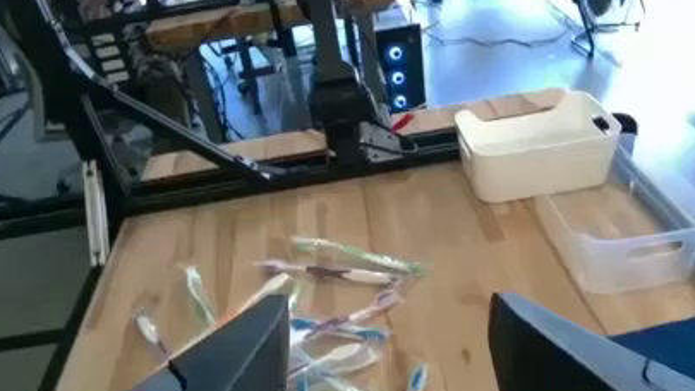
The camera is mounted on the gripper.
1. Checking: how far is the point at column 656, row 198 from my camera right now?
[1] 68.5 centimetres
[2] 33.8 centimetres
[1] 68.5 centimetres
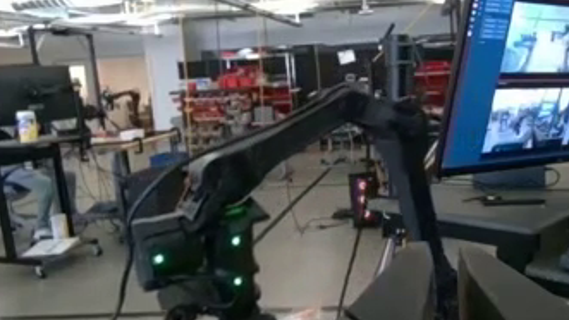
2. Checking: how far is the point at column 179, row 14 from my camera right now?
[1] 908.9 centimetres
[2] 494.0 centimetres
[2] 494.0 centimetres
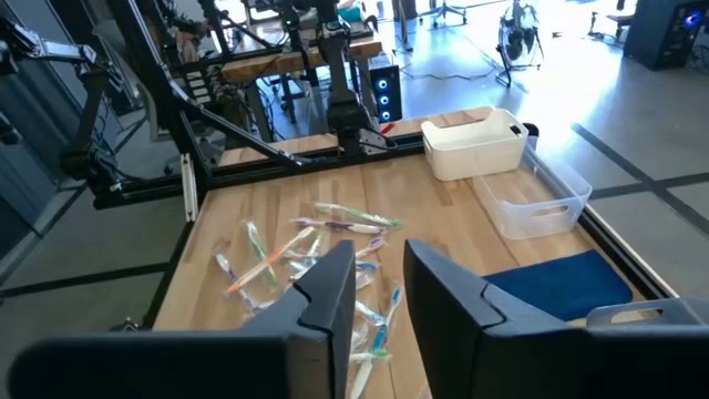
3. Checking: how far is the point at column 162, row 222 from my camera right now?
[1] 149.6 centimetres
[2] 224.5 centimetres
[2] 224.5 centimetres
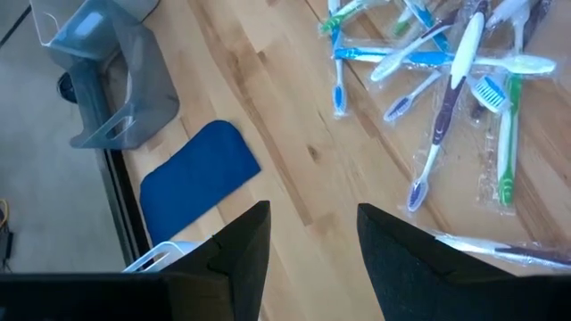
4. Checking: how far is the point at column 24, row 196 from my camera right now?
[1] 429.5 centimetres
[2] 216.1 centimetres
[2] 216.1 centimetres
